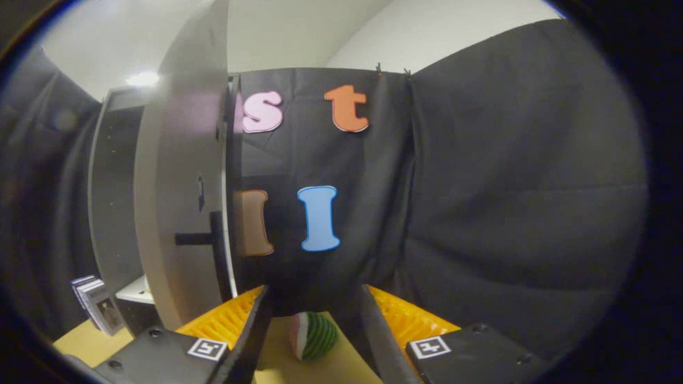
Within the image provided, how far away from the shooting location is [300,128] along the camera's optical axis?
0.917m

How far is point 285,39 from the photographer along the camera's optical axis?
1.637 meters

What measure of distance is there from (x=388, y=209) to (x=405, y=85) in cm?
74.1

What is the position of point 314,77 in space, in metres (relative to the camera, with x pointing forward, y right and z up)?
(0.939, -0.117, 0.618)

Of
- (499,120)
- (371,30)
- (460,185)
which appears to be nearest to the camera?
(499,120)

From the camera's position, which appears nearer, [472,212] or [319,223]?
[472,212]

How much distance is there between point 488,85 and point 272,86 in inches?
36.53

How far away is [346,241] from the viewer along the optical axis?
956mm

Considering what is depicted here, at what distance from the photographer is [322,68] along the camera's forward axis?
95.1 centimetres

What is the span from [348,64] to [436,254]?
181.7cm

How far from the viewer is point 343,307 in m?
0.947

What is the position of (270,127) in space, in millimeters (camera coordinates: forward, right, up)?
(883, -292, 312)

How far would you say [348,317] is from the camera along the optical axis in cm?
95.0

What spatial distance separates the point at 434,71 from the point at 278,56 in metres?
1.735

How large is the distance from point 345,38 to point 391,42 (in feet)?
2.686

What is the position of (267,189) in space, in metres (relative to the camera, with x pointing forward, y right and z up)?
(0.873, -0.296, 0.011)

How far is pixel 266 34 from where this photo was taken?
1498 mm

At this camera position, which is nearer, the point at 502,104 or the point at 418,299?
the point at 502,104

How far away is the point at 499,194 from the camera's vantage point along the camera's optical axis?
0.665m

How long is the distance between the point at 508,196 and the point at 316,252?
31.16 inches

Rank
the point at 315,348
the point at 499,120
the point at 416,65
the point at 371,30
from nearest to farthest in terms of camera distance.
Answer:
the point at 315,348, the point at 499,120, the point at 416,65, the point at 371,30

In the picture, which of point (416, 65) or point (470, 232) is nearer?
point (470, 232)

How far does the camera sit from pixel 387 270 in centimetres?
100.5
